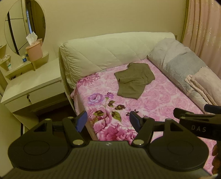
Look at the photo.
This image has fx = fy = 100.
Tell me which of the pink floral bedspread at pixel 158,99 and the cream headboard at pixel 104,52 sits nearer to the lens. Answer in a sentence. The pink floral bedspread is nearer.
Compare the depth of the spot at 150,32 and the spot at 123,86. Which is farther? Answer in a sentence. The spot at 150,32 is more distant.
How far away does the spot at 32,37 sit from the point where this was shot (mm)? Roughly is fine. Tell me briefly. About 620 millimeters.
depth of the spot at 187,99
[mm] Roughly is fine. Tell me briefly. Estimated at 669 millimeters.
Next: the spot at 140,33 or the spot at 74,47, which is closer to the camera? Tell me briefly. Looks like the spot at 74,47.
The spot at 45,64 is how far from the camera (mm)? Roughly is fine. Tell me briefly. 824 millimeters, roughly.
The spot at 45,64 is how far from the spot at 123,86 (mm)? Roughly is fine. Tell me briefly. Roughly 730 millimeters.
